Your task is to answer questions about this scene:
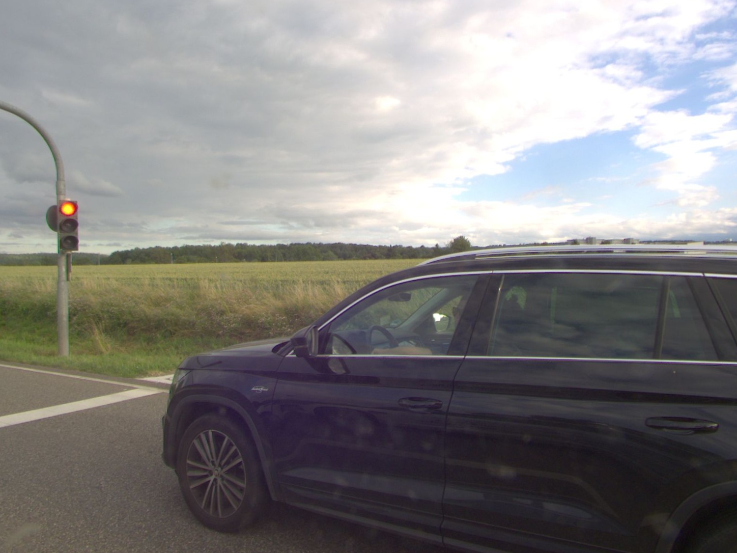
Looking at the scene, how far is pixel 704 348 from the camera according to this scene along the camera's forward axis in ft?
6.82

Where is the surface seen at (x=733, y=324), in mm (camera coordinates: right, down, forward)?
(1374, 173, 1966)

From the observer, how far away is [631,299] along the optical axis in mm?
2291

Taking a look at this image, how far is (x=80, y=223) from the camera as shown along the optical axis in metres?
11.1

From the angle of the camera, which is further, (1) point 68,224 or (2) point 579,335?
(1) point 68,224

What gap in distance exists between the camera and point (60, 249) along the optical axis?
11.1 meters

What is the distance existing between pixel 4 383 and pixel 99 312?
7990 millimetres

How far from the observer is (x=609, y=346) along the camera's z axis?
92.5 inches

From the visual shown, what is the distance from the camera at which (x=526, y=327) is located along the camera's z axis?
232 centimetres

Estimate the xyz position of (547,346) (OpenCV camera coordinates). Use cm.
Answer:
(83, 31, 237)

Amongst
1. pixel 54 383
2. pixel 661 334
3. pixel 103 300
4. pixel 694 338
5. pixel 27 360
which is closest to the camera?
pixel 694 338

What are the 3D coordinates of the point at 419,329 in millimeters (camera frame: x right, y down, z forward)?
(409, 419, 4139)

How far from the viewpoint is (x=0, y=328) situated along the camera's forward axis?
17540 millimetres

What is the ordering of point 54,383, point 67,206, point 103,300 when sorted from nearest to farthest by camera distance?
point 54,383
point 67,206
point 103,300

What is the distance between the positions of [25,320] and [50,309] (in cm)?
121

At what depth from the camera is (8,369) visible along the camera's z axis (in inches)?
349

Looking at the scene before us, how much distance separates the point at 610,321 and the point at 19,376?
9394 mm

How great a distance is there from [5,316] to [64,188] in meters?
10.9

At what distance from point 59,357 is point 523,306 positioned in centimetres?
1048

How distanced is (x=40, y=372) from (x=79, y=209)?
408 cm

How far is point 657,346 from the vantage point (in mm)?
2116

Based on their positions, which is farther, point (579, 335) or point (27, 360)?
point (27, 360)

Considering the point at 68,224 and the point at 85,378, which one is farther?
the point at 68,224
